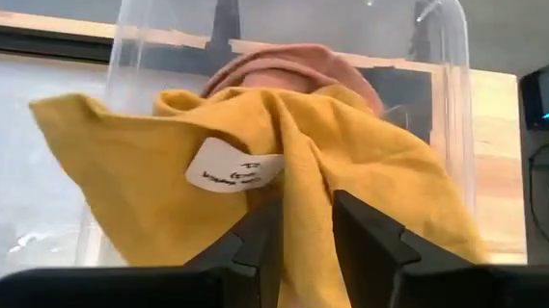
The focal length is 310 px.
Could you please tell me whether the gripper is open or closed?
The gripper is partly open, with a gap between its two black fingers.

What's the z-distance of the mustard towel at <256, 140> from the camera? [inches] Just the number.
6

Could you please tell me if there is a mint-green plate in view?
No, there is no mint-green plate in view.

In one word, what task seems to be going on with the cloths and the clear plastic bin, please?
Tidying

